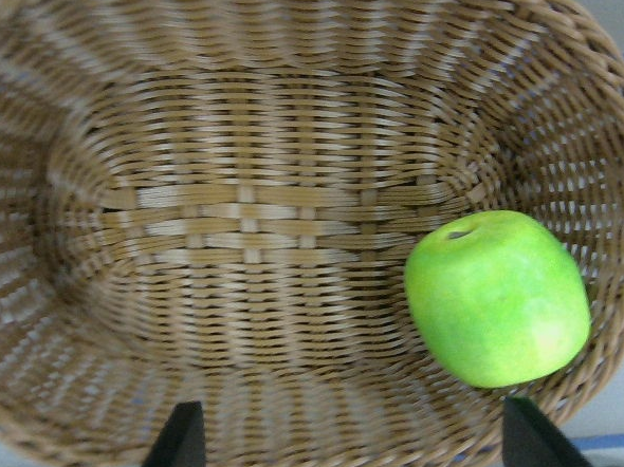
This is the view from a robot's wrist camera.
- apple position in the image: (x=497, y=296)
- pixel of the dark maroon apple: Not in the image
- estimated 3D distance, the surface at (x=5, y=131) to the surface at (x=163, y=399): 15 cm
